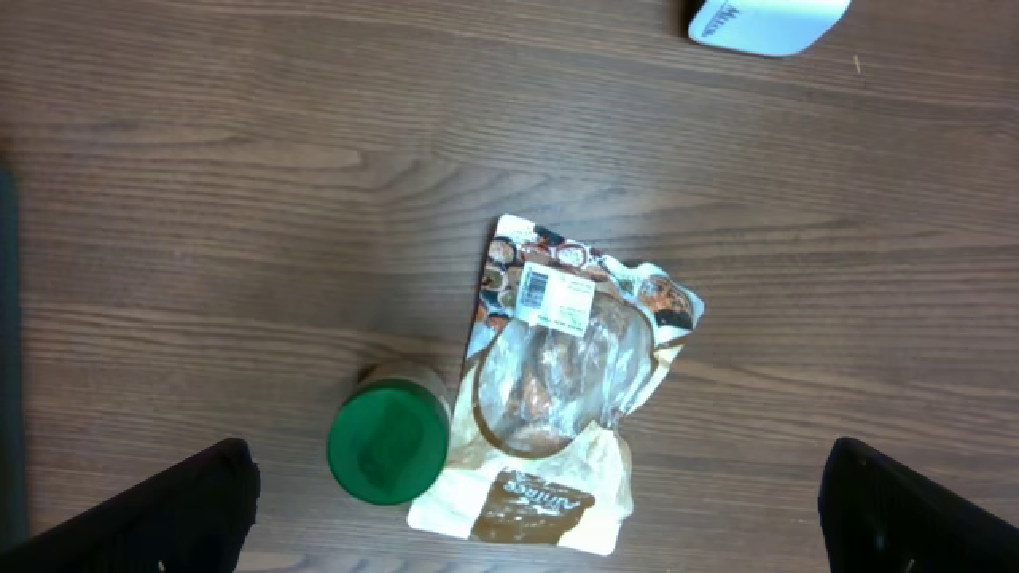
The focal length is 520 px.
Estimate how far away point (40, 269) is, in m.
0.34
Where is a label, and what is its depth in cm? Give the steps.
Position in the image: (558, 293)
Endpoints: (519, 289), (589, 309)
Apparent size = √((589 - 519)² + (309 - 289)²) = 73 px
True size ≈ 4.8 cm
Depth = focal length × true size / apparent size = 520 × 4.8 / 73 = 34.2 cm
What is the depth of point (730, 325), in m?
0.39
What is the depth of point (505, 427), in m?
0.35
